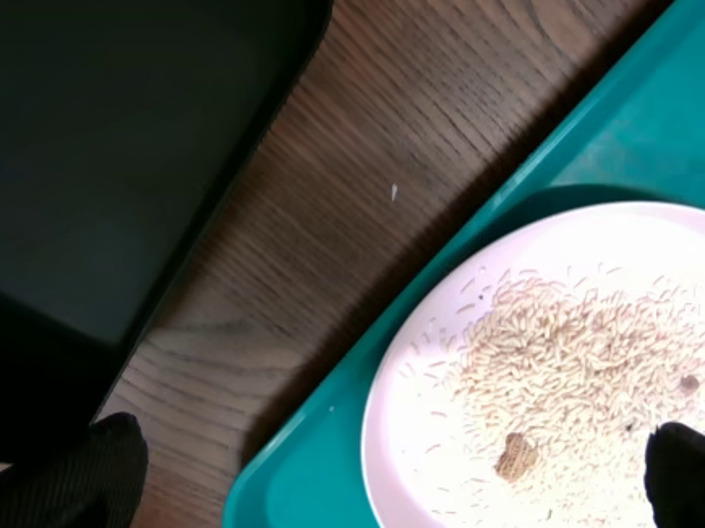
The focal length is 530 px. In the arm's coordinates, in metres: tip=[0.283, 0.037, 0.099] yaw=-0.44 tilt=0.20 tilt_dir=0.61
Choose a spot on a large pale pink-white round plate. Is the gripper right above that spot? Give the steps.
Large pale pink-white round plate: pixel (650, 238)
Where the gripper would land: (370, 266)
Error right in the picture ≈ 0.100 m
Error up in the picture ≈ 0.014 m
Picture right, in the arm's axes = (cos(yaw), sin(yaw)) = (cos(-0.44), sin(-0.44)) = (0.905, -0.426)
Picture up, in the arm's axes = (-sin(yaw), cos(yaw)) = (0.426, 0.905)
Move = error right * picture right + error up * picture up = 0.100 * (0.905, -0.426) + 0.014 * (0.426, 0.905) = (0.096, -0.030) m
Target = tip + move = (0.283, 0.037) + (0.096, -0.030) = (0.379, 0.007) m
Length of the move = sqrt(0.096^2 + (-0.030)^2) = 0.101 m
Lined up (within 0.02 m)? 0.101 >= 0.02, so no
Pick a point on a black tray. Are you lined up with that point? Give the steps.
Black tray: pixel (85, 83)
Where the gripper would land: (370, 266)
Error right in the picture ≈ -0.094 m
Error up in the picture ≈ 0.065 m
Picture right, in the arm's axes = (cos(yaw), sin(yaw)) = (cos(-0.44), sin(-0.44)) = (0.905, -0.426)
Picture up, in the arm's axes = (-sin(yaw), cos(yaw)) = (0.426, 0.905)
Move = error right * picture right + error up * picture up = -0.094 * (0.905, -0.426) + 0.065 * (0.426, 0.905) = (-0.057, 0.099) m
Target = tip + move = (0.283, 0.037) + (-0.057, 0.099) = (0.226, 0.136) m
Length of the move = sqrt((-0.057)^2 + 0.099^2) = 0.114 m
Lined up (within 0.02 m)? 0.114 >= 0.02, so no
